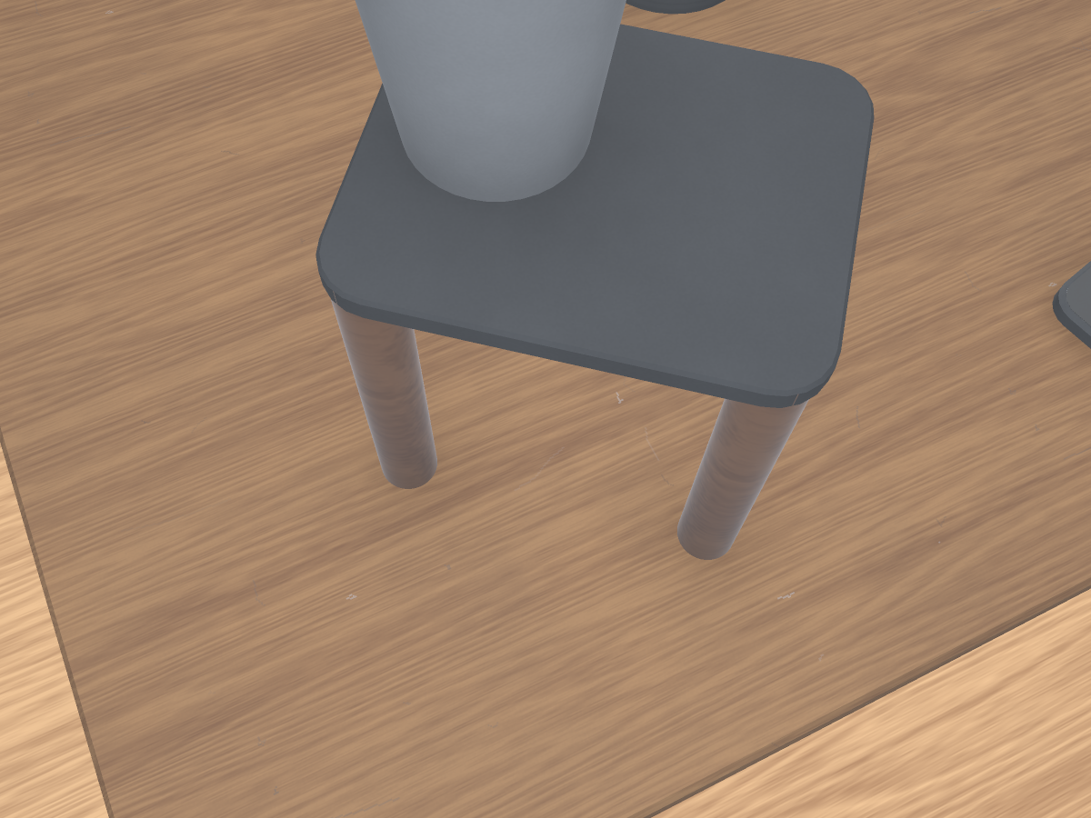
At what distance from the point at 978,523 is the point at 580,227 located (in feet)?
0.601

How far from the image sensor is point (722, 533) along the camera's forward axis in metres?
0.327

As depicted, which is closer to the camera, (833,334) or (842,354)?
(833,334)

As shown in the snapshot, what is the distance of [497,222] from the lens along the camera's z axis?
262 millimetres

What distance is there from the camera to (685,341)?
24.8 centimetres

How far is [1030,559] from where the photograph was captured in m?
0.352

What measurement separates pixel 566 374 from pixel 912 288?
0.131 meters

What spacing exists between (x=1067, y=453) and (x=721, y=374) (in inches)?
7.33

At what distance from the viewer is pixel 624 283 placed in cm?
25.5

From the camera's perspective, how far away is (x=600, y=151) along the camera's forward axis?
0.272 meters

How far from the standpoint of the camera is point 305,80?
434 mm

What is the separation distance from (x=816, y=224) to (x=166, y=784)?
0.240m

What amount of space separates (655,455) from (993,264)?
5.91 inches

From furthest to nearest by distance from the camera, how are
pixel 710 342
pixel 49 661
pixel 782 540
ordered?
pixel 49 661, pixel 782 540, pixel 710 342

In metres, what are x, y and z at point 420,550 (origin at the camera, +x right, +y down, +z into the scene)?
(-0.040, 0.045, 0.349)

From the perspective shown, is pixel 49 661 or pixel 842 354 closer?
pixel 842 354

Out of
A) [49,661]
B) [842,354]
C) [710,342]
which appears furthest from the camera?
[49,661]

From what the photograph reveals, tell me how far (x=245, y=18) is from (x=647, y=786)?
33.7 centimetres

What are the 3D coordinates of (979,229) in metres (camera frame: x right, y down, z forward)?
(0.163, -0.067, 0.409)

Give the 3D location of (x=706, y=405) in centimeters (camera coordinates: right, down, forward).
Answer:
(5.5, -0.1, 37.4)

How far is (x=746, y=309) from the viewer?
9.94 inches

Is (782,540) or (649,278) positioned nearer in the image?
(649,278)

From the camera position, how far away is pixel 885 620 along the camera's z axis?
0.342 metres
